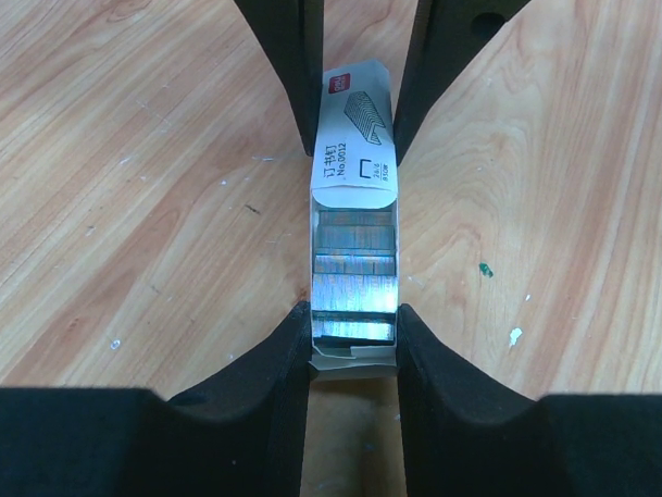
The range from the camera to point (212, 262) is 16.7 centimeters.
Relative to the camera, point (216, 16) sits at a depth of 23.1 centimeters.
Going straight from point (385, 127) to point (212, 262) covers 7.6 centimeters.
Along the camera's viewing axis, point (295, 379) is 8.8 centimeters out.
